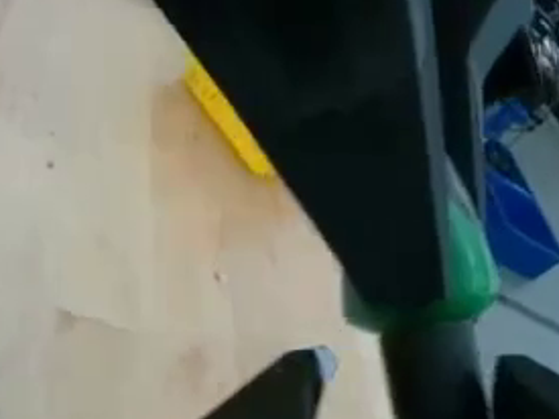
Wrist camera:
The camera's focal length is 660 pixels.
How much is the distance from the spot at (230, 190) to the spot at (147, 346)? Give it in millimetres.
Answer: Close to 141 mm.
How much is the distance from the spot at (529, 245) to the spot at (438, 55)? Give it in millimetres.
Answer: Close to 3032 mm.
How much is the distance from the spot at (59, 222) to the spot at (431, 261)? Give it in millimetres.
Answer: Close to 241 mm.
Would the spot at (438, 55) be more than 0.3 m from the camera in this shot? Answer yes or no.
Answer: No.
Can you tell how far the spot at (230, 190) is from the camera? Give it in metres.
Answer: Close to 0.410 m.
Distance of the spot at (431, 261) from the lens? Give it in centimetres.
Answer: The camera is 9.6 cm from the spot at (431, 261).
